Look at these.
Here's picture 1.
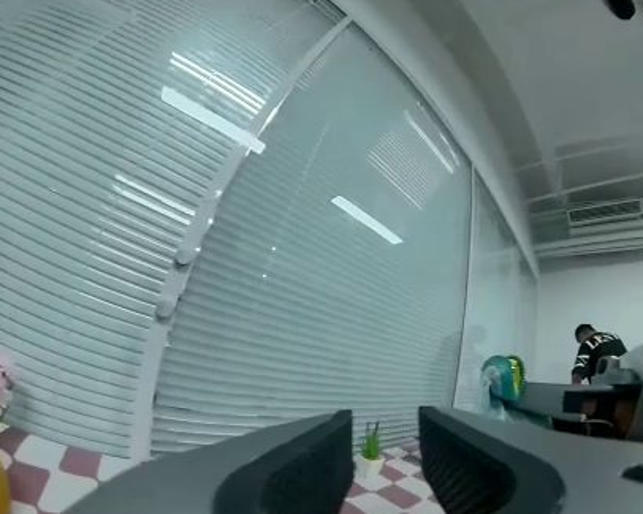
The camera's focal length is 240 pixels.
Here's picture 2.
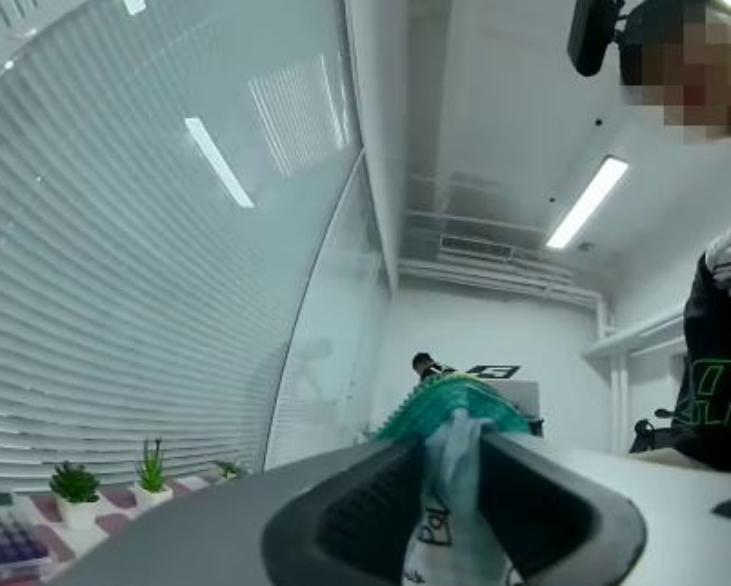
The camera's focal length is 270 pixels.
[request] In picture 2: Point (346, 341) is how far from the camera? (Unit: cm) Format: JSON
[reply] {"value_cm": 185.1}
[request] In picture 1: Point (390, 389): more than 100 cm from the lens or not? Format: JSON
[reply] {"value": false}
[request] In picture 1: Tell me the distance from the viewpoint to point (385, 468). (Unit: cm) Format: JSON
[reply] {"value_cm": 45.3}
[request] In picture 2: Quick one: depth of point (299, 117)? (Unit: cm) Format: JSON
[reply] {"value_cm": 88.8}
